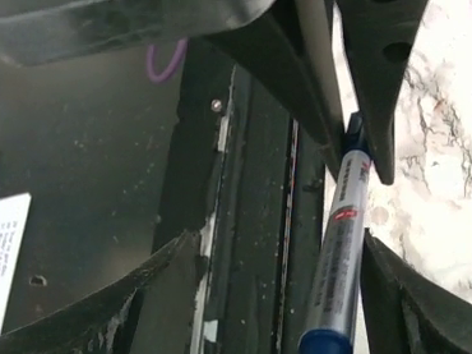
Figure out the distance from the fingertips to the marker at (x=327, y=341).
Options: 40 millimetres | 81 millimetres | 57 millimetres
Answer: 57 millimetres
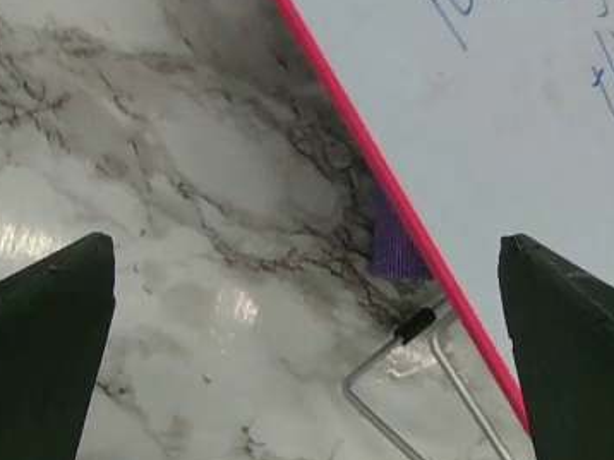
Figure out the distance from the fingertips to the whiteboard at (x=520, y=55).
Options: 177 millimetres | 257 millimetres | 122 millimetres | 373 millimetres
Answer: 257 millimetres
